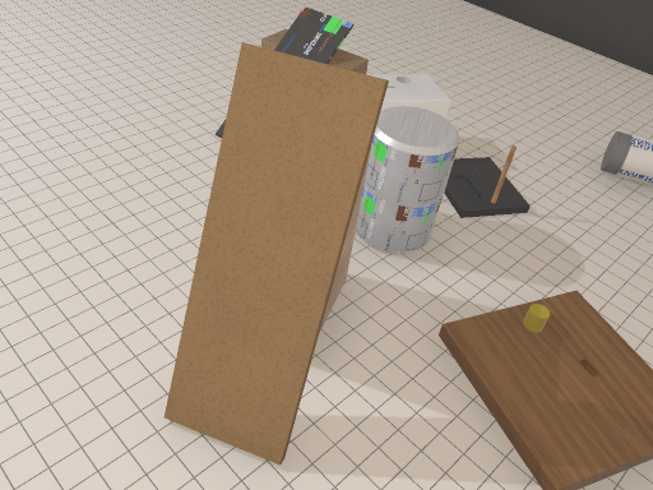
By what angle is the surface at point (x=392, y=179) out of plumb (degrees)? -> 0
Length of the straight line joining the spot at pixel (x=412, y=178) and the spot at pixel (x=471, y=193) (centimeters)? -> 15.6
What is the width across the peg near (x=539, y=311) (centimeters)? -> 1.5
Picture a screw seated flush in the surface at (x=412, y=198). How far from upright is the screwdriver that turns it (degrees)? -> 90
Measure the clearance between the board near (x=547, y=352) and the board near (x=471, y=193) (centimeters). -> 12.0
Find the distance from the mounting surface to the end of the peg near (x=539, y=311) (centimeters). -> 1.6
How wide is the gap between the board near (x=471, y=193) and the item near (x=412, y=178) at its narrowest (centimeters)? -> 4.0
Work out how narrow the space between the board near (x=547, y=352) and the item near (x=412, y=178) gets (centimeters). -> 8.9
